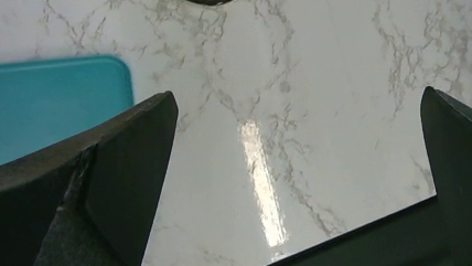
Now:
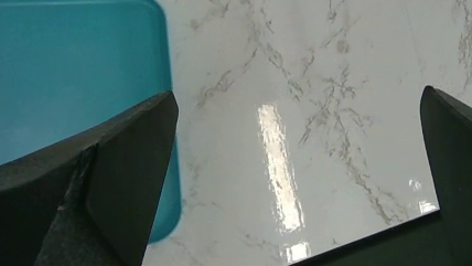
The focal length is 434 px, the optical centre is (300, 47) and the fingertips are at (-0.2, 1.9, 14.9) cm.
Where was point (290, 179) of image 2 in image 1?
[242, 201]
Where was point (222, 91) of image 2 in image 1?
[180, 131]
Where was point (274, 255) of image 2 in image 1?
out of view
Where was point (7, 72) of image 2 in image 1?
out of view
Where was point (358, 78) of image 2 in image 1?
[299, 113]
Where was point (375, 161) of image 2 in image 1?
[316, 183]
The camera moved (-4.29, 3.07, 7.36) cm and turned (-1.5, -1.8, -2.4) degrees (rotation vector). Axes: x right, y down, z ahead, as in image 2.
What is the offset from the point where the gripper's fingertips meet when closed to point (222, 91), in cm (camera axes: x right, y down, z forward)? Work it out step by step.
In image 1: (180, 131)
Lens distortion: small
Without the rotation = (180, 131) rotated by (1.5, 1.8, 2.4) degrees = (192, 114)
Shift in x = 192 - 222 = -30 px
Pixels from centre = 192 - 300 = -108 px
Depth = (focal length × move right - pixels from centre × move ahead) / shift = (434 × (-4.29) - (-108) × 7.36) / (-30) = (-1861.86 - (-794.88)) / (-30) = -1066.98 / (-30) = 35.6 cm
Right of the camera = (x - centre x) × depth / focal length = (222 - 300) × 35.6 / 434 = -6.4 cm
Down from the camera = (y - centre y) × depth / focal length = (91 - 47) × 35.6 / 434 = 3.6 cm
From the fingertips = (right, down, depth) - fingertips = (-6.4, 3.6, 35.6) - (-0.2, 1.9, 14.9) = (-6.2, 1.7, 20.7) cm
Is that point where the fingertips would close? no
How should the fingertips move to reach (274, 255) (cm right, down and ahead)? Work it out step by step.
In image 1: out of view, so can't triangulate
Depth by eye ≈ 34.6 cm
Right of the camera = (x - centre x) × depth / focal length = (274 - 300) × 34.6 / 434 = -2.1 cm
Down from the camera = (y - centre y) × depth / focal length = (255 - 47) × 34.6 / 434 = 16.6 cm
From the fingertips = (right, down, depth) - fingertips = (-2.1, 16.6, 34.6) - (-0.2, 1.9, 14.9) = (-1.9, 14.7, 19.7) cm
Is that point where the fingertips would close? no
